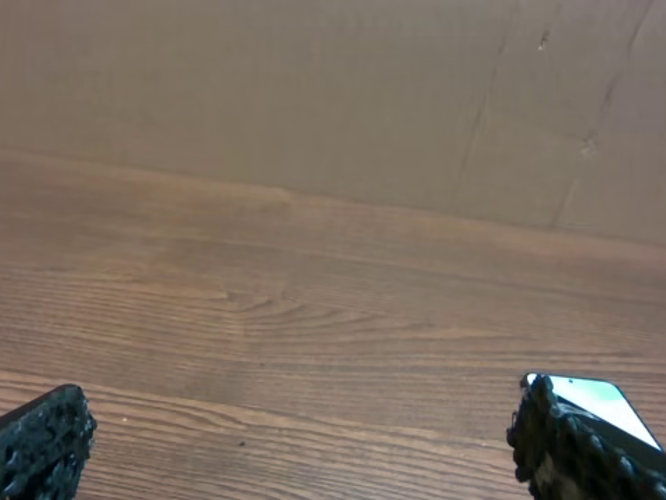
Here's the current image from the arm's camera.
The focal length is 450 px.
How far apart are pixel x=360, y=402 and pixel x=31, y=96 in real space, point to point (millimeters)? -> 585 millimeters
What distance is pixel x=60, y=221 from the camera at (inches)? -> 18.3 inches
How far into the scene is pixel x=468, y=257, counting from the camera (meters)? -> 0.532 meters
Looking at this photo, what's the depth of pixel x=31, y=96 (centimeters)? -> 57.7 centimeters
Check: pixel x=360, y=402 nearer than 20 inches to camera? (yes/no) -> yes
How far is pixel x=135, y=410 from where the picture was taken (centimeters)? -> 28.1 centimeters
